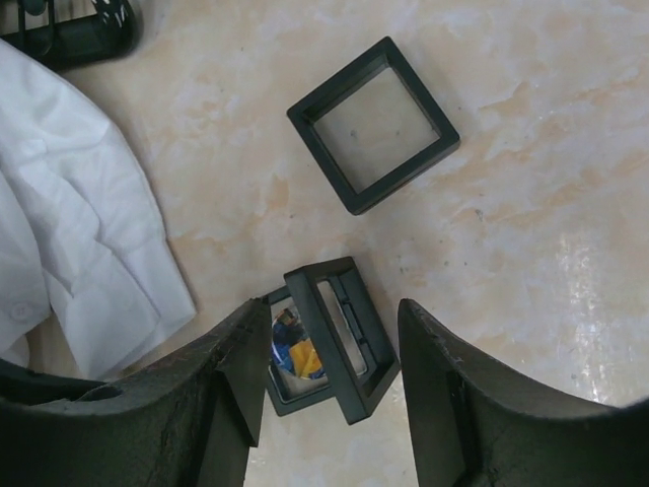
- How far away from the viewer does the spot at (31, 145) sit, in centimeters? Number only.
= 31.1
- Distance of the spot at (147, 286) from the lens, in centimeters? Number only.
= 29.1
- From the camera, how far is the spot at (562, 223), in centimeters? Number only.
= 22.2
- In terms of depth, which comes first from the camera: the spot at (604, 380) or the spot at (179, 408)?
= spot at (179, 408)
